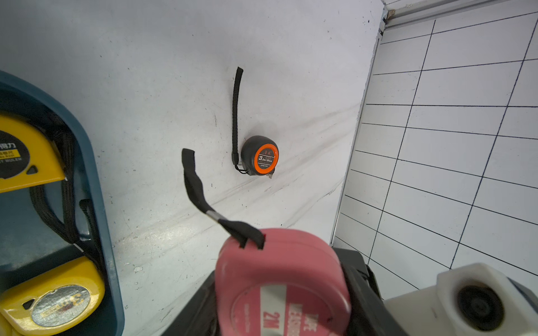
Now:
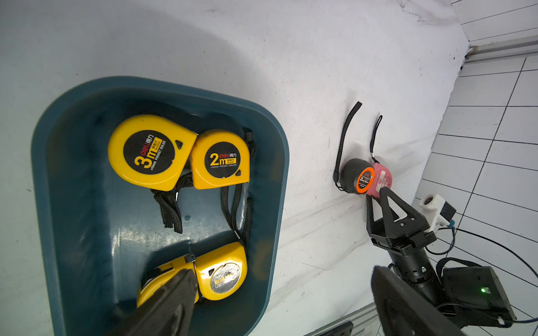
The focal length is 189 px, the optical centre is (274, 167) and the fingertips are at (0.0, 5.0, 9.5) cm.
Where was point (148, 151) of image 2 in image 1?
out of view
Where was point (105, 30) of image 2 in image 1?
out of view
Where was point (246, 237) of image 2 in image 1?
[98, 248]
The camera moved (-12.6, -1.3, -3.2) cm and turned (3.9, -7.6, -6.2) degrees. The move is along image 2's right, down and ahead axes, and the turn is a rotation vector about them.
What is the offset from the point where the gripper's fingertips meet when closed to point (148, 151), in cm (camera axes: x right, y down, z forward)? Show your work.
Match in image 1: out of view, so can't triangulate
Depth ≈ 15.0 cm
Right of the camera = (x - centre x) · depth / focal length = (148 - 274) · 15.0 / 189 = -10.0 cm
Down from the camera = (y - centre y) · depth / focal length = (151 - 167) · 15.0 / 189 = -1.3 cm
Offset = (right, down, depth) - fingertips = (-10.0, -1.3, 15.0) - (0.0, 5.0, 9.5) = (-10.0, -6.3, 5.5) cm
If I closed now, would that point be between the fingertips? no
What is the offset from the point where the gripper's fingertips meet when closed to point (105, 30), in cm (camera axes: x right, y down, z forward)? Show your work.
Match in image 1: out of view, so can't triangulate
Depth ≈ 14.2 cm
Right of the camera ≈ -12.8 cm
Down from the camera ≈ -9.7 cm
Offset = (right, down, depth) - fingertips = (-12.8, -9.7, 14.2) - (0.0, 5.0, 9.5) = (-12.8, -14.7, 4.7) cm
If I closed now, would that point be between the fingertips? no
